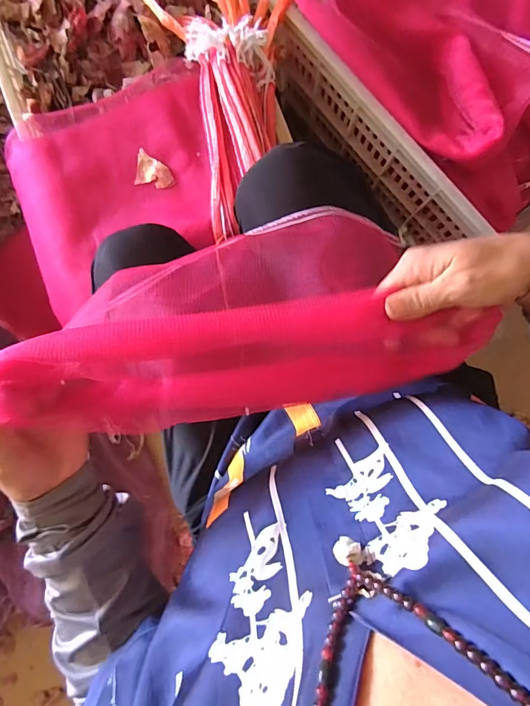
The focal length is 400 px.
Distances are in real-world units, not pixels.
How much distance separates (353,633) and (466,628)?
0.162 ft

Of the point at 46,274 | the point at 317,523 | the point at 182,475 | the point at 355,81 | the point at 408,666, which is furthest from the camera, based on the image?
the point at 46,274

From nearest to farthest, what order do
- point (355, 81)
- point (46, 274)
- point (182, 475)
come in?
point (182, 475) < point (355, 81) < point (46, 274)

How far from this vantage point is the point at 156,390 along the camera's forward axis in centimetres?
31.5

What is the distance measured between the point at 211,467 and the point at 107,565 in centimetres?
13.5

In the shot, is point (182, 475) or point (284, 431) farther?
point (182, 475)

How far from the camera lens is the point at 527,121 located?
554mm

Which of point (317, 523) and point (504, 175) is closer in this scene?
point (317, 523)

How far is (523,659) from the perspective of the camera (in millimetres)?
151

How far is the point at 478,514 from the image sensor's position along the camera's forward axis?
0.650 feet

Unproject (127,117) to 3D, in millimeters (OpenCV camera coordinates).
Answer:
(-192, -330, 536)

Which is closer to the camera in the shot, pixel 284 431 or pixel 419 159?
pixel 284 431

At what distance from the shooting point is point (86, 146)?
539 millimetres

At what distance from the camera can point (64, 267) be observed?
0.56 m

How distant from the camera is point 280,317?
345 mm

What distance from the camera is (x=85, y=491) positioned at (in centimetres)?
35.4

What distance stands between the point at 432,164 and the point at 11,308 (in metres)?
0.76

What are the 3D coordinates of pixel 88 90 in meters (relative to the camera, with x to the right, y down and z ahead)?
(-0.271, -0.402, 0.583)

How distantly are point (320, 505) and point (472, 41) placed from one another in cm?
60.3

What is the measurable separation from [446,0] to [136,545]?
77.8 cm

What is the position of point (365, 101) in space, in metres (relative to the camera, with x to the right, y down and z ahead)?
(0.137, -0.344, 0.533)

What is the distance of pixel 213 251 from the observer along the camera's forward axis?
14.50 inches

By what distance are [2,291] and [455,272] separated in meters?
0.78
